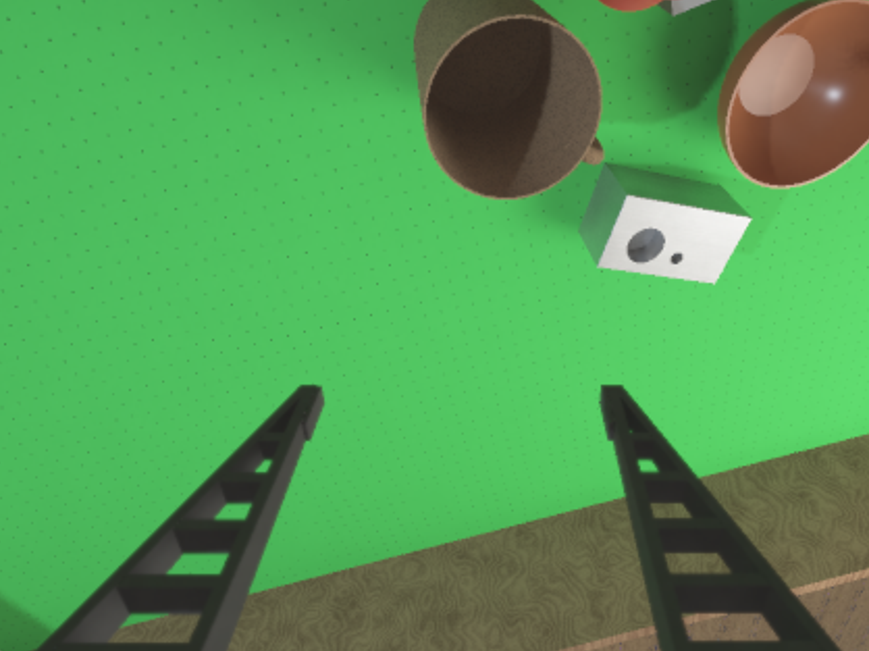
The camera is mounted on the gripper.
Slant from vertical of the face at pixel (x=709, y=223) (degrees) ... 89
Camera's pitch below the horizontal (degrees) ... 52
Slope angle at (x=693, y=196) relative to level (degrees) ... 90
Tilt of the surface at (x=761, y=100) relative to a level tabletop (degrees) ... 0
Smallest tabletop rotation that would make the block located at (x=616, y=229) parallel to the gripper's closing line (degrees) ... 15
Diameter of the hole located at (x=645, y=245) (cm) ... 3.0
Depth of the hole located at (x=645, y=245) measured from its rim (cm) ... 2.0
